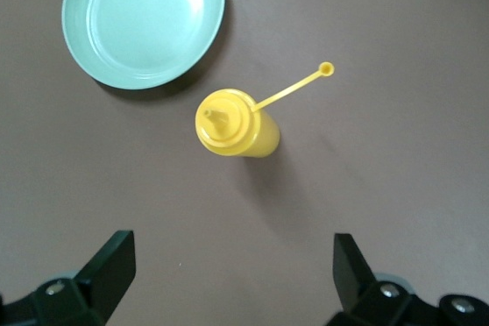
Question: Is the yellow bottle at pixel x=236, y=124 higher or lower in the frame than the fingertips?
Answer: The yellow bottle at pixel x=236, y=124 is higher in the frame.

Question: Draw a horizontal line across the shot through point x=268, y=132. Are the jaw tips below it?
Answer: Yes.

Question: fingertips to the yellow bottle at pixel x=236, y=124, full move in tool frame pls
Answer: It's 0.2 inches to the left, 1.9 inches up and 2.5 inches forward.

